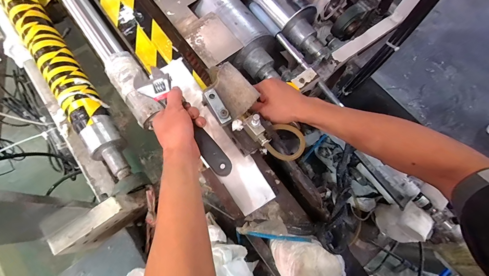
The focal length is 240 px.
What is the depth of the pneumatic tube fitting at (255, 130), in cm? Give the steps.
Opposite edges: (249, 115), (263, 146)
Physical span across the line of sight ≈ 5.5 cm
Span in the image = sqrt((263 - 249)^2 + (146 - 115)^2) = 34 px
Depth = focal length * physical span / span in the image = 240 * 5.5 / 34 = 38.8 cm
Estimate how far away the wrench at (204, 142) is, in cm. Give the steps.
Opposite edges: (139, 74), (231, 171)
Physical span across the line of sight ≈ 21.9 cm
Span in the image = sqrt((231 - 139)^2 + (171 - 74)^2) = 134 px
Depth = focal length * physical span / span in the image = 240 * 21.9 / 134 = 39.2 cm
